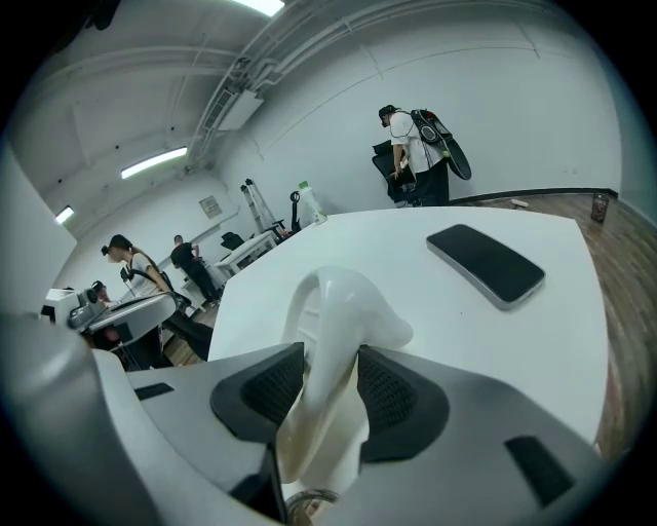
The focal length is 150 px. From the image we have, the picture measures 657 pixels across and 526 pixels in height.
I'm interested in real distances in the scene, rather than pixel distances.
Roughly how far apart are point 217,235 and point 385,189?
394.4 centimetres

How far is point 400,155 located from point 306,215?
7.285 feet

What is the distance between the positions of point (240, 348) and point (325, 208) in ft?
9.59

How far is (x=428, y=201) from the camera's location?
1.44m

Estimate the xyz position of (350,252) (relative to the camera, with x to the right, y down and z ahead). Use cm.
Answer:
(4.7, -3.0, 33.8)

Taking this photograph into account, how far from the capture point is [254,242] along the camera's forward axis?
146.0cm

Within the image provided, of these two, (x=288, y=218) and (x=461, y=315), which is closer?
(x=461, y=315)

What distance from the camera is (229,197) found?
3627 mm

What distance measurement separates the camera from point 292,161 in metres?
2.52

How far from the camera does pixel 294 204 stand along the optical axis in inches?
96.47

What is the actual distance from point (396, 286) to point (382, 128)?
8.358ft

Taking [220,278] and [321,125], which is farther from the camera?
[220,278]

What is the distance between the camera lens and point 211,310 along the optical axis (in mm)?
2512

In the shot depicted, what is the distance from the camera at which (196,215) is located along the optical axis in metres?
2.97

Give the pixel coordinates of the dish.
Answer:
(334, 309)

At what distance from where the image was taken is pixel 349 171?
227.0 centimetres

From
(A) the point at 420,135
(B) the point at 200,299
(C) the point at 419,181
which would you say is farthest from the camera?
(B) the point at 200,299

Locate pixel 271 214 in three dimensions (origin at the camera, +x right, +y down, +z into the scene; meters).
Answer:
(-1.391, -1.247, 3.504)
